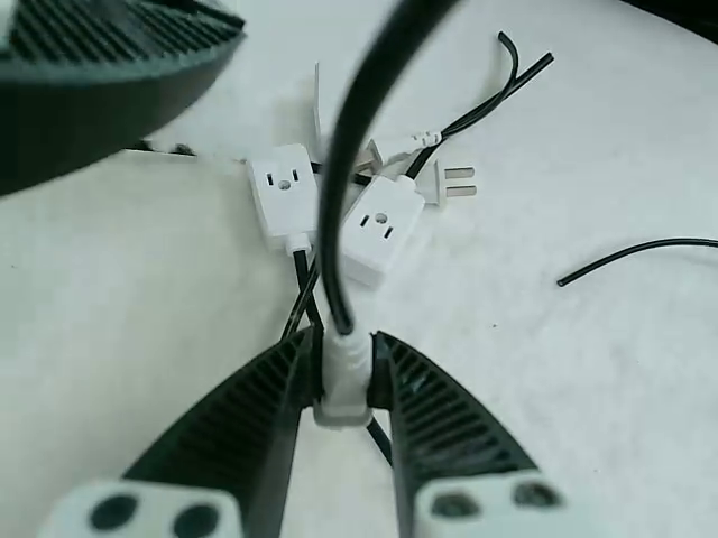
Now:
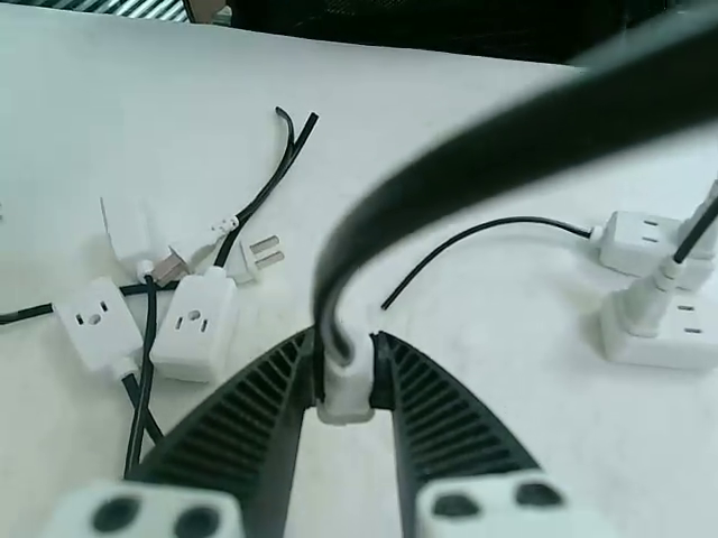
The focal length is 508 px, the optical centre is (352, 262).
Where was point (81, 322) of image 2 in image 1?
[271, 183]
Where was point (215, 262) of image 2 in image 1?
[407, 173]
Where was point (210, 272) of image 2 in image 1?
[402, 182]
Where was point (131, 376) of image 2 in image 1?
[303, 253]
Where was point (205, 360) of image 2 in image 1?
[382, 266]
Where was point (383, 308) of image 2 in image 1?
[559, 284]
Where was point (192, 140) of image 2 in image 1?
hidden
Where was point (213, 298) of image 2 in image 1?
[404, 209]
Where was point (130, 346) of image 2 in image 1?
[310, 224]
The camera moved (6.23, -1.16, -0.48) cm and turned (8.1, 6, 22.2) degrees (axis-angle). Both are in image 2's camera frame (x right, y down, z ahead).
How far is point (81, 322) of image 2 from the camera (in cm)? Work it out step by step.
In image 1: (271, 183)
Lens distortion: small
With the camera's turn undone = (271, 183) rotated by (-8.1, -6, -22.2) degrees = (207, 300)
Shift in x = 207 - 81 = 126 px
Pixels from centre = 207 - 352 = -145 px
Depth = (focal length · move right - pixels from centre · move ahead) / shift = (508 · 6.23 - (-145) · (-0.48)) / 126 = (3164.84 - 69.6) / 126 = 3095.24 / 126 = 24.6 cm
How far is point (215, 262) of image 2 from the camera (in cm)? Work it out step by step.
In image 1: (407, 173)
Lens distortion: small
With the camera's turn undone = (407, 173) rotated by (-8.1, -6, -22.2) degrees = (331, 240)
Shift in x = 331 - 215 = 116 px
Pixels from centre = 331 - 352 = -21 px
Depth = (focal length · move right - pixels from centre · move ahead) / shift = (508 · 6.23 - (-21) · (-0.48)) / 116 = (3164.84 - 10.08) / 116 = 3154.76 / 116 = 27.2 cm
